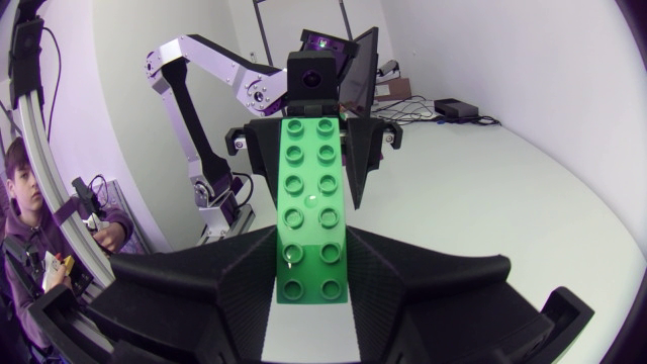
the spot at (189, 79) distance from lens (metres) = 1.57
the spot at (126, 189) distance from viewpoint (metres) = 1.05
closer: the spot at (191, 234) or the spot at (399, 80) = spot at (191, 234)
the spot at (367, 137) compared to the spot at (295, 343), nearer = spot at (367, 137)
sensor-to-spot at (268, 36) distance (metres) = 2.42
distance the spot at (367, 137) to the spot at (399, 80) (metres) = 2.15
